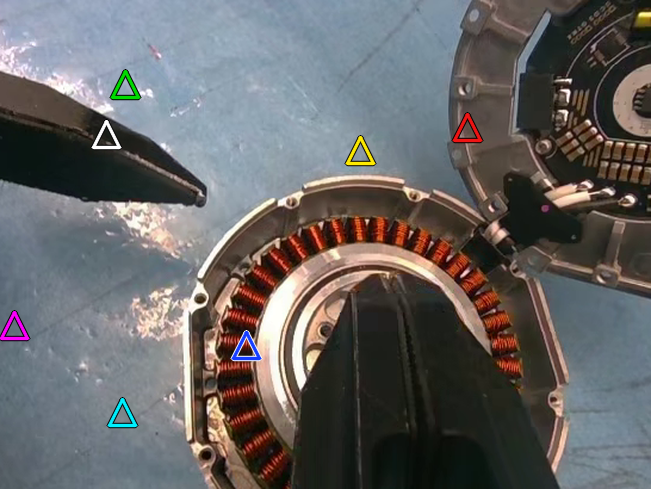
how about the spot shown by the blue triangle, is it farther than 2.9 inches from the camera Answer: Yep.
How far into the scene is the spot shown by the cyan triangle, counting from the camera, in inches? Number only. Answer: 5.1
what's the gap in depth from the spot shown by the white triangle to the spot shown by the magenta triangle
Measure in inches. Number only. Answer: 1.1
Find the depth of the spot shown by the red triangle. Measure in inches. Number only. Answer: 5.0
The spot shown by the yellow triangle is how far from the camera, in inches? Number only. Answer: 6.8
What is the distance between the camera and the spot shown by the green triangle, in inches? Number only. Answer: 6.7
